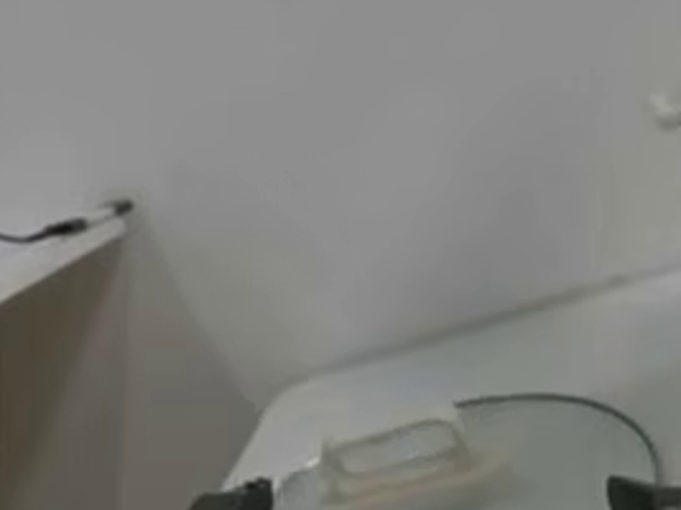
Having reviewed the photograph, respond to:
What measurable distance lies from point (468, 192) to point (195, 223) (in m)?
0.256

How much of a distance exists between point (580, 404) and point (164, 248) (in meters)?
0.432

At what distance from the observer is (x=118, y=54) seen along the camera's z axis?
2.533 ft

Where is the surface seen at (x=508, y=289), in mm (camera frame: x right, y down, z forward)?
(156, 32, 763)

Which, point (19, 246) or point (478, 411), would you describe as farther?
point (19, 246)

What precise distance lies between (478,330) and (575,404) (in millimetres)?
214

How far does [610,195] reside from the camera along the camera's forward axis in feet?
2.377

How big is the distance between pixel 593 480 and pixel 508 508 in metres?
0.050

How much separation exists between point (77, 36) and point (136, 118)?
3.39 inches

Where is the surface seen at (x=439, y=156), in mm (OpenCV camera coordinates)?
(89, -86, 743)

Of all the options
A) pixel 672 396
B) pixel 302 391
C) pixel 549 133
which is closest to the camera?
pixel 672 396

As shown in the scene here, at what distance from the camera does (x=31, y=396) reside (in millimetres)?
879

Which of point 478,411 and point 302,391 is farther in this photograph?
point 302,391

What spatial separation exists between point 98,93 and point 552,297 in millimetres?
453

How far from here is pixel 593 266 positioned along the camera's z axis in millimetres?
744

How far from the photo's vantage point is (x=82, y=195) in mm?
812

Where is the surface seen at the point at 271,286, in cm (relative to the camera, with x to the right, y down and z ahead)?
(-6.4, 3.1, 80.3)

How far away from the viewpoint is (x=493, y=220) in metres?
0.749

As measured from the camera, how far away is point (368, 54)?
0.731 m

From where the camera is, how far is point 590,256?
0.742 meters

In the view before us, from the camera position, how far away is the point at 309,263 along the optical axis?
31.13 inches

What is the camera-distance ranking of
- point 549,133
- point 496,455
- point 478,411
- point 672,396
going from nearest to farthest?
point 496,455 → point 672,396 → point 478,411 → point 549,133

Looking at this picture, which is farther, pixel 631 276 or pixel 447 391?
pixel 631 276
